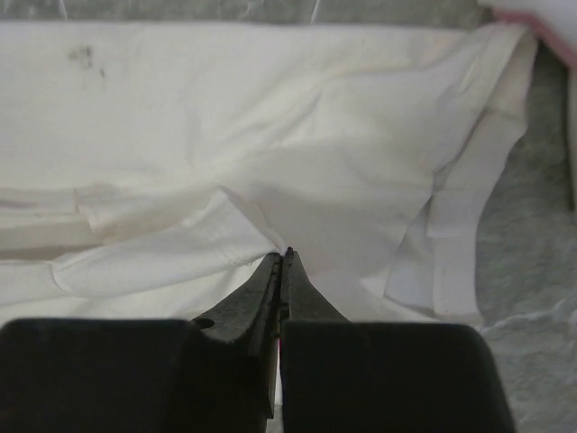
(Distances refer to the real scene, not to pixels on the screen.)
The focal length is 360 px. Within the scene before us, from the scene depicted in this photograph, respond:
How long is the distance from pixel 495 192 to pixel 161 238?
0.704 feet

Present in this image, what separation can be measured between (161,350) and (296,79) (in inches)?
7.75

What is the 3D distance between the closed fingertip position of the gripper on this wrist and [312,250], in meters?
0.074

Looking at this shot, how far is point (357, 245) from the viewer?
0.743 ft

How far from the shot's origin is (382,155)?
21.1cm

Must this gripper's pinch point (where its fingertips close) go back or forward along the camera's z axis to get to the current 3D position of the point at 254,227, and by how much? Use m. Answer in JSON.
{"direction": "forward", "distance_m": 0.062}

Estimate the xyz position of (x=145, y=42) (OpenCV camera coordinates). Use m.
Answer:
(-0.090, -0.103, 0.210)

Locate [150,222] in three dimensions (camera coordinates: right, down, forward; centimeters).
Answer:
(-9.2, 0.5, 22.2)

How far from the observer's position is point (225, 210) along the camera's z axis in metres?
0.213

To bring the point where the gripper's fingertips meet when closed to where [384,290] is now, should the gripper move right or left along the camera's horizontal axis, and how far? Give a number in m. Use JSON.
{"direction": "right", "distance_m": 0.064}

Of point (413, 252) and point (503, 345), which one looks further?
point (503, 345)

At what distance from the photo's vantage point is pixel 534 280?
0.243 m

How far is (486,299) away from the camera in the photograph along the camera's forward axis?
9.69 inches

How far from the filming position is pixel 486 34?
190 mm

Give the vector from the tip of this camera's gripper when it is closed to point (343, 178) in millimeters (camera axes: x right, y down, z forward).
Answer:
(34, -40, 65)

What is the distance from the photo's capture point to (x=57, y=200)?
22.3 centimetres

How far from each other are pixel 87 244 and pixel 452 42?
0.833ft

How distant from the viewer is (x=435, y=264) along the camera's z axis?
0.237 meters

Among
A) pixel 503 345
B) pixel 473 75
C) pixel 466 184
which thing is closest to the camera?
pixel 473 75

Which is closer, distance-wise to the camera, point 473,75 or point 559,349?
point 473,75

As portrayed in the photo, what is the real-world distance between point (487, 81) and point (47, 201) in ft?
0.896

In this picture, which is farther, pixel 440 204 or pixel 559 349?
pixel 559 349

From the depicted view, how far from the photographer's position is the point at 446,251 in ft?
0.769

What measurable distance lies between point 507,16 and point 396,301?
0.588 feet

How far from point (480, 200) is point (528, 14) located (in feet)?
0.338

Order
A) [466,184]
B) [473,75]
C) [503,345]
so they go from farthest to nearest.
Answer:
[503,345] → [466,184] → [473,75]

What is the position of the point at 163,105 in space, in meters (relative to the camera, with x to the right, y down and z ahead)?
(-0.081, -0.067, 0.215)
